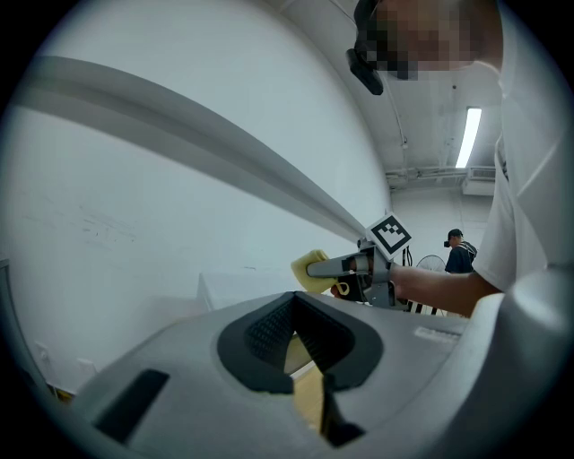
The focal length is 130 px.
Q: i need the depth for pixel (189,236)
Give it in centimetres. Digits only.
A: 45.2
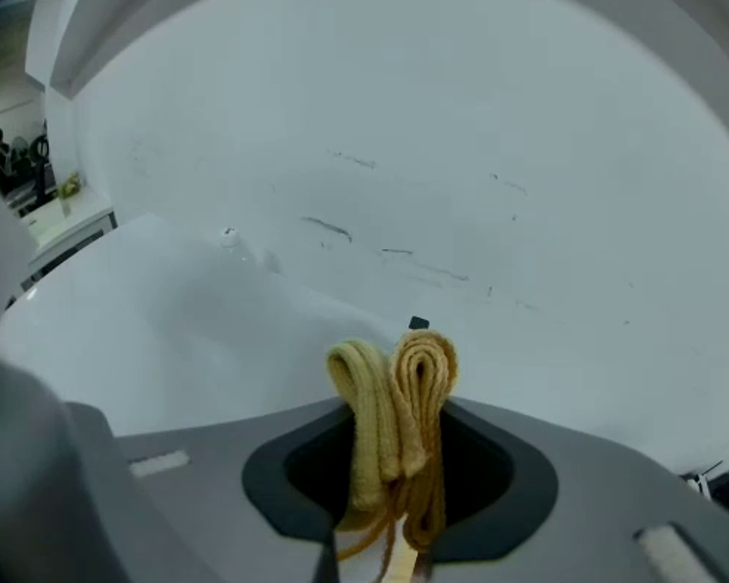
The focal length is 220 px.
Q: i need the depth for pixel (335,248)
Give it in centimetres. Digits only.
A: 32.3
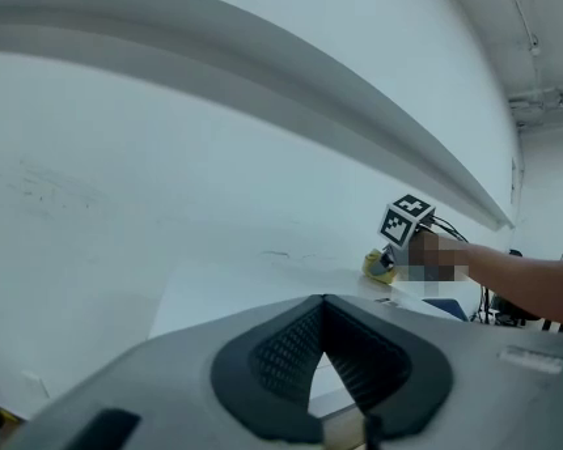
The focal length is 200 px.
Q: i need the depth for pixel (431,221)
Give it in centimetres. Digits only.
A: 28.4
